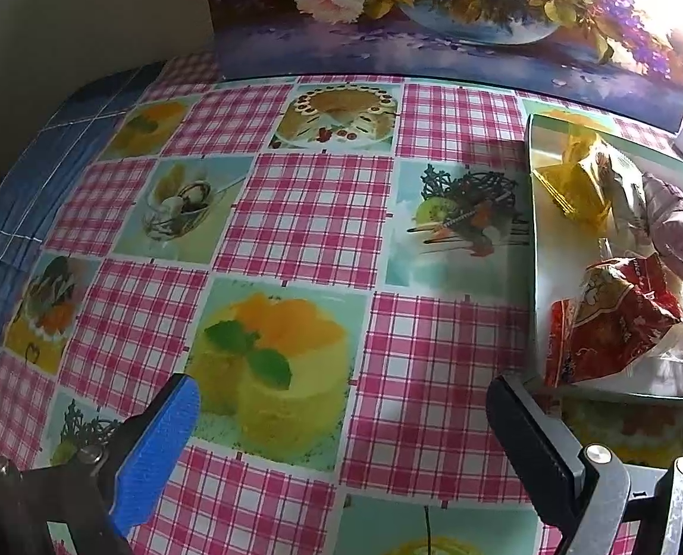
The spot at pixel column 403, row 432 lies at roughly 7.6 inches from the camera.
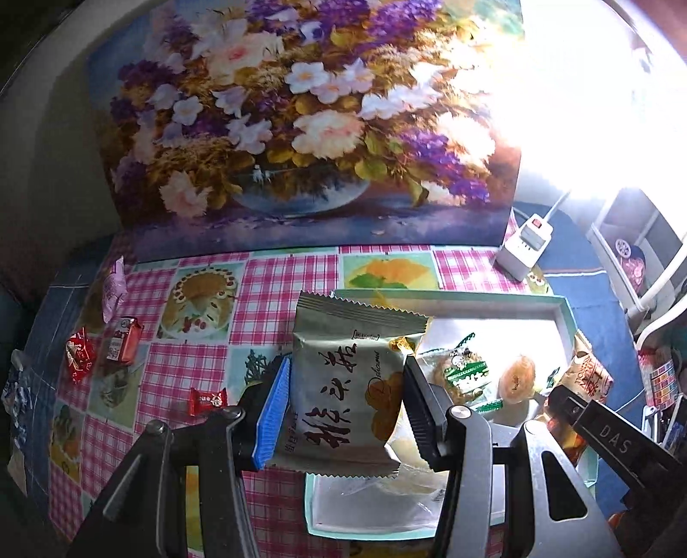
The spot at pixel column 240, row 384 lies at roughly 9.6 inches from the camera.
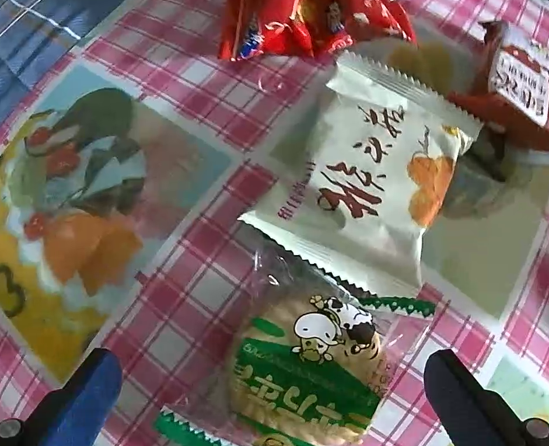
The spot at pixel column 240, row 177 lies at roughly 5.4 inches from the camera.
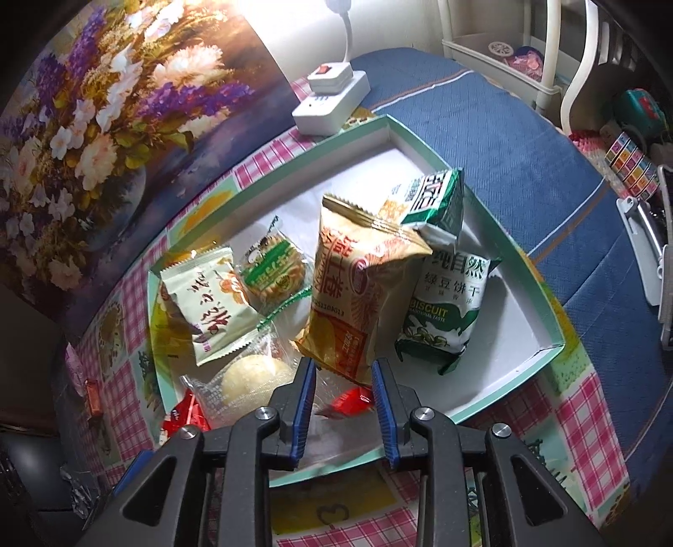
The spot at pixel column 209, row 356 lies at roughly 6.4 inches from the camera.
